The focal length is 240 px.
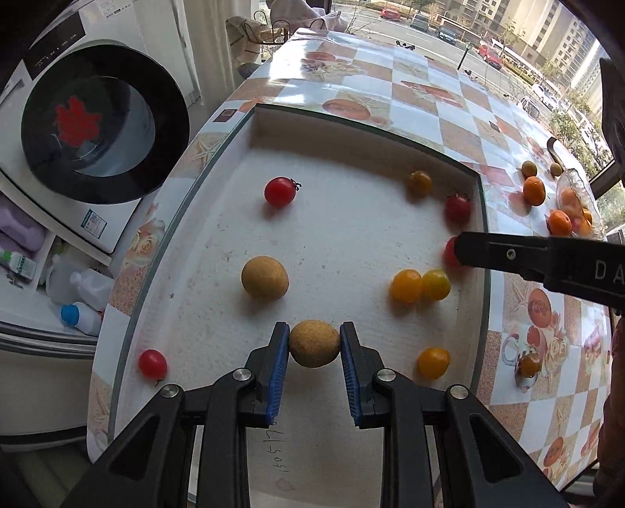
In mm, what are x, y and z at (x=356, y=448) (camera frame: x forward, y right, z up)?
(123, 27, -118)

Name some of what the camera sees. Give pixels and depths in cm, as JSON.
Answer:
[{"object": "white tray", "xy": [352, 129], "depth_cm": 17.5}, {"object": "tan round fruit", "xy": [315, 344], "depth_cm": 10.7}, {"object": "red tomato", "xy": [279, 192], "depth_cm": 16.0}]

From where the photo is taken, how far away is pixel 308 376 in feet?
0.450

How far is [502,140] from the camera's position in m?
0.247

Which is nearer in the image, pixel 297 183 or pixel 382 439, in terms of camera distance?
pixel 382 439

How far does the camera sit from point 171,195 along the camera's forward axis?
0.179 meters

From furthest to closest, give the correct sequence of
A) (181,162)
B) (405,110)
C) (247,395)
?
(405,110) > (181,162) > (247,395)

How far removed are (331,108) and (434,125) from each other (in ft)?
0.425

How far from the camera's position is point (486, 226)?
148 mm

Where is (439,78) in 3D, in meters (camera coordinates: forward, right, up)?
(0.289, 0.223, 0.338)

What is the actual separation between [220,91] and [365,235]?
1.096 meters

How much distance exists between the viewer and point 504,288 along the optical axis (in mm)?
170

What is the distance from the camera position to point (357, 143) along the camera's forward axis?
0.185 metres

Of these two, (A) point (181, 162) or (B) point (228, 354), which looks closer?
(B) point (228, 354)

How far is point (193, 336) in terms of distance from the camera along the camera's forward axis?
0.461ft

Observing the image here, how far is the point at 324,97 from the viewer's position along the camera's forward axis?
232 millimetres

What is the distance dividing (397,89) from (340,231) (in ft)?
0.843

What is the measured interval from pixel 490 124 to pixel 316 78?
0.909ft
